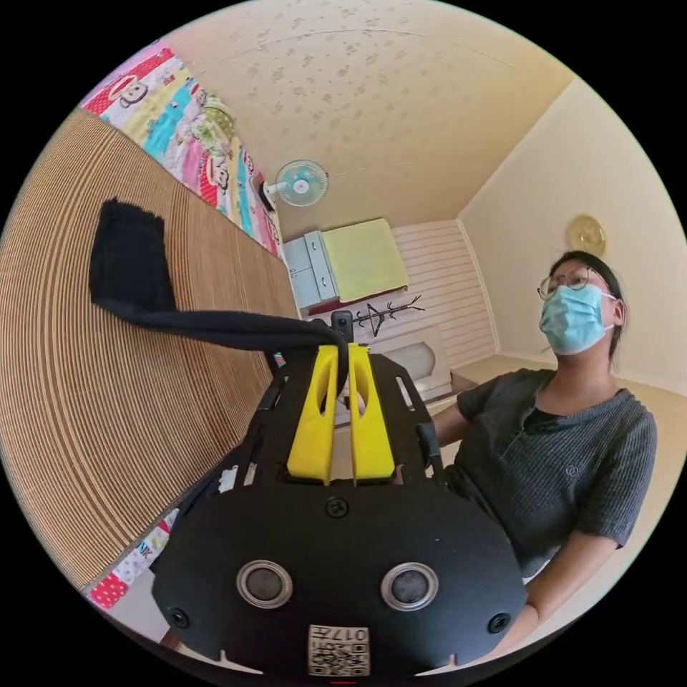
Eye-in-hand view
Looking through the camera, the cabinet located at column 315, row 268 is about 209.2 cm away.
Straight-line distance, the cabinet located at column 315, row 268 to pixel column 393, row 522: 228.5 cm.
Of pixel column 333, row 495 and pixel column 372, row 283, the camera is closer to pixel column 333, row 495.
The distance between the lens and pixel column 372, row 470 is 6.1 cm.
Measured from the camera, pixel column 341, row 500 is 4.8 cm away.
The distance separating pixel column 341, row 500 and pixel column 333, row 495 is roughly 0.3 cm.
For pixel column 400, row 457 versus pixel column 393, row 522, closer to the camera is pixel column 393, row 522.
